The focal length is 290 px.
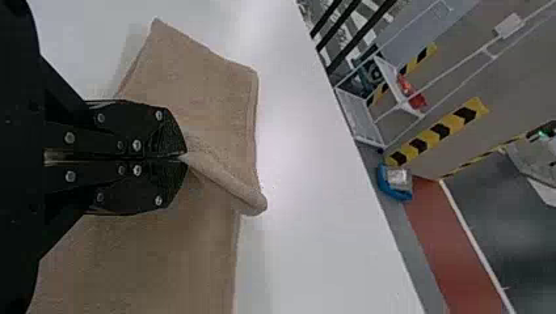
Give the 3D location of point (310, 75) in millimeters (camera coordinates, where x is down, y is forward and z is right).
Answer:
(-182, 643, 63)

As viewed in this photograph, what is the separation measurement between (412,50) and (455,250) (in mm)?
1652

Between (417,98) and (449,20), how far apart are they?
2.227ft

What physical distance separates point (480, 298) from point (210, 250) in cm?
249.7

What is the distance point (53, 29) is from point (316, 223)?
40.8 centimetres

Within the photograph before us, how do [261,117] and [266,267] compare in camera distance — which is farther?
[261,117]

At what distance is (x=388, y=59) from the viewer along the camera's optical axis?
252.5 cm

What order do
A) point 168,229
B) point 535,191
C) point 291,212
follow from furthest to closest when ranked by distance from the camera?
1. point 535,191
2. point 291,212
3. point 168,229

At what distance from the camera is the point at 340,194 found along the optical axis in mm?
468

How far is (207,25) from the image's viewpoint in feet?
1.721

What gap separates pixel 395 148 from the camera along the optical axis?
2.308 meters

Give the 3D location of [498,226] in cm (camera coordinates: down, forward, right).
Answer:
(75.9, 299.8, 230.4)

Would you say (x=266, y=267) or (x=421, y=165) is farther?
(x=421, y=165)

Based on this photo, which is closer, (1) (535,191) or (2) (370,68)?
(2) (370,68)

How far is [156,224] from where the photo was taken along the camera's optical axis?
0.841ft

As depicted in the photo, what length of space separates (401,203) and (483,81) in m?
0.991

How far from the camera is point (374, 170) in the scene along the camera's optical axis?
219.3cm

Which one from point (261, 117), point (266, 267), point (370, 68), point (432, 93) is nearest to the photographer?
point (266, 267)

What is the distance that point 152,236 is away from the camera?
25.1 cm

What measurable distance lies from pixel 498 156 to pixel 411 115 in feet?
12.032

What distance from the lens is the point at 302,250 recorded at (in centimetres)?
36.1

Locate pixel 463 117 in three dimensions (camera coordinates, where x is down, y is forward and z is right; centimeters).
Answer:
(-26.6, 193.3, 124.0)

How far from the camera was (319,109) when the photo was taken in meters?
0.585
